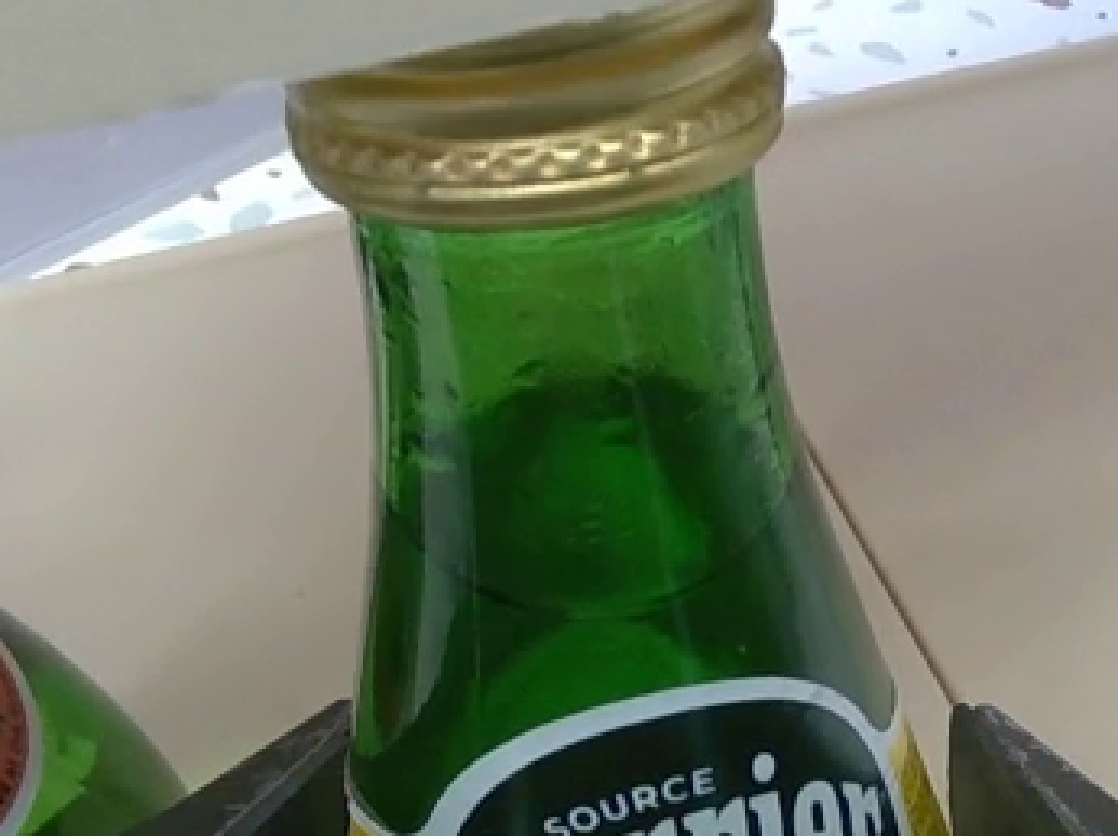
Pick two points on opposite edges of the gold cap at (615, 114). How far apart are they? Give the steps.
Real size ≈ 3.0 cm
Endpoints: (307, 177), (781, 81)
Apparent size = sqrt((781 - 307)^2 + (177 - 81)^2) = 484 px
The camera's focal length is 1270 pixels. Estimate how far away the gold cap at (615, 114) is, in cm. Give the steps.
Distance = focal length * real size / apparent size = 1270 * 3.0 / 484 = 7.9 cm
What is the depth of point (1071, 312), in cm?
31.5
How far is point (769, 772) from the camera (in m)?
0.088
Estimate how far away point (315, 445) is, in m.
0.288
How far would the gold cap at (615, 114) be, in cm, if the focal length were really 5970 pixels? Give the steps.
Distance = focal length * real size / apparent size = 5970 * 3.0 / 484 = 37.0 cm
